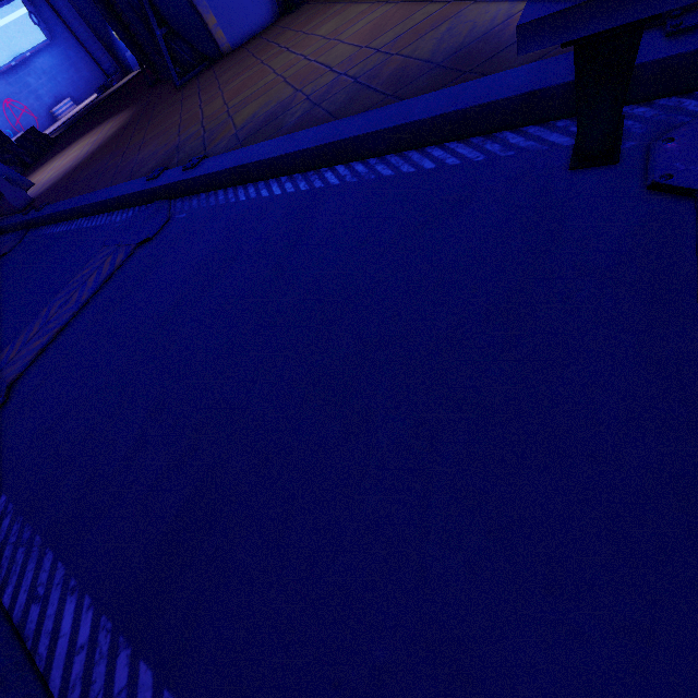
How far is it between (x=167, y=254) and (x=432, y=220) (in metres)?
2.47

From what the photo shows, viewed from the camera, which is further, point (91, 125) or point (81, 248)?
point (91, 125)

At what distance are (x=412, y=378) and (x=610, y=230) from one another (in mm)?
993

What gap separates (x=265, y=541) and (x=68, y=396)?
2076 mm

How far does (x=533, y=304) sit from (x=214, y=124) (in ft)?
17.4

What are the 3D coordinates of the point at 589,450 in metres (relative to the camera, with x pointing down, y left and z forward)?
(0.30, -0.70, 1.01)

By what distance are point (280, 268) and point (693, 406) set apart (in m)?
2.01

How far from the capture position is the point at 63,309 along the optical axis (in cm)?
339

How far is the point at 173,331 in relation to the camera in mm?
2357

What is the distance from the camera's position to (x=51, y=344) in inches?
122

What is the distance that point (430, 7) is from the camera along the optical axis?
151 inches

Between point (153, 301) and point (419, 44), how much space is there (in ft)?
11.1

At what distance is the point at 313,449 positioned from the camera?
1.39 metres

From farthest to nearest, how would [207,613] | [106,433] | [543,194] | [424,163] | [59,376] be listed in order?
[59,376] > [424,163] > [106,433] > [543,194] > [207,613]

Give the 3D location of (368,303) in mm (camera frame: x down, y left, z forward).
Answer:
(-225, -95, 1734)

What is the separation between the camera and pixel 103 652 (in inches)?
49.9

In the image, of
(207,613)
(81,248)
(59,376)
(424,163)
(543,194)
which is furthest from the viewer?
(81,248)

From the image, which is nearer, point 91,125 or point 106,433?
point 106,433

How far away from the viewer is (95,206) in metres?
5.12

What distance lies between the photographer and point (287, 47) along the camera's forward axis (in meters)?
5.97

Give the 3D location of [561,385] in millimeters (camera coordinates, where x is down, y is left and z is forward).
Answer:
(120, -695, 1144)

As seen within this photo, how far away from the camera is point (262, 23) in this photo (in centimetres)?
854

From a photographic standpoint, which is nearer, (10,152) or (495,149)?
(495,149)
